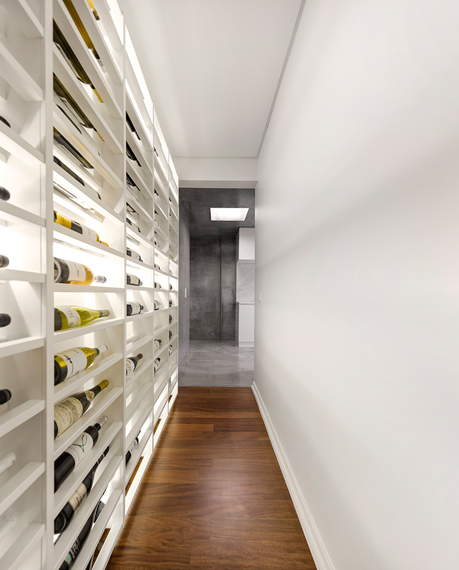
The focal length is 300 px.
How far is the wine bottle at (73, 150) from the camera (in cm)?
101.6
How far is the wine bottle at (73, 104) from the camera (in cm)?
101.3
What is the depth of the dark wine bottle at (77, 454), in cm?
98.3
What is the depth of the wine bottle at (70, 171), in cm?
102.3
